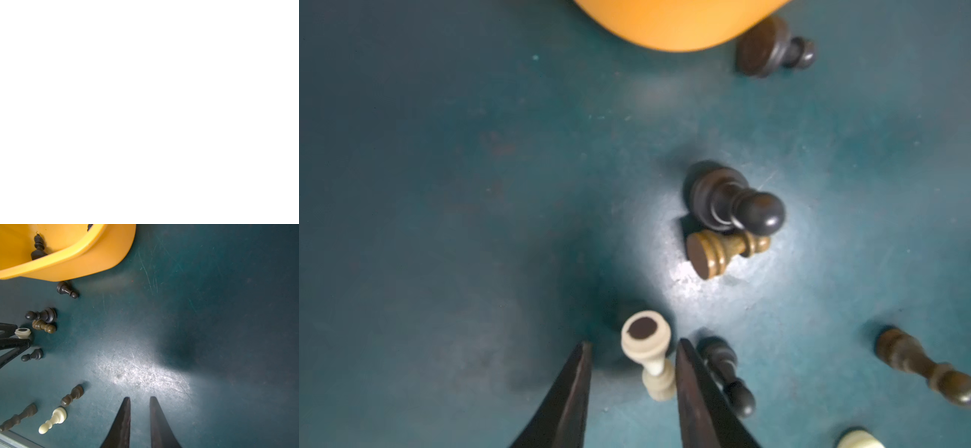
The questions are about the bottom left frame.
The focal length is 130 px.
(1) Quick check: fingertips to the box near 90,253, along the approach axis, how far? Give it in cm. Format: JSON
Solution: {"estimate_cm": 5.0}
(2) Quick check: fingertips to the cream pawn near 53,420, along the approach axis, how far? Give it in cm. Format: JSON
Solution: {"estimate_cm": 4.9}
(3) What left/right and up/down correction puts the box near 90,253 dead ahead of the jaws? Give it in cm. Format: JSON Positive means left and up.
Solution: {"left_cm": 3.6, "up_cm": 9.7}
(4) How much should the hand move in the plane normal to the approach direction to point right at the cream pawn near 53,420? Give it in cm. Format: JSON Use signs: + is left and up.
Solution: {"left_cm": 12.2, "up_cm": -9.9}
